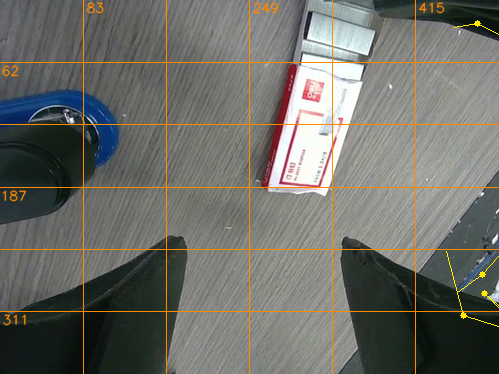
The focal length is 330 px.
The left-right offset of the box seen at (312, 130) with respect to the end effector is 1.0 inches to the right.
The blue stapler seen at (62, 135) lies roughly 3.5 inches from the fingertips.
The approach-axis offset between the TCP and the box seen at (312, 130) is 2.4 inches.
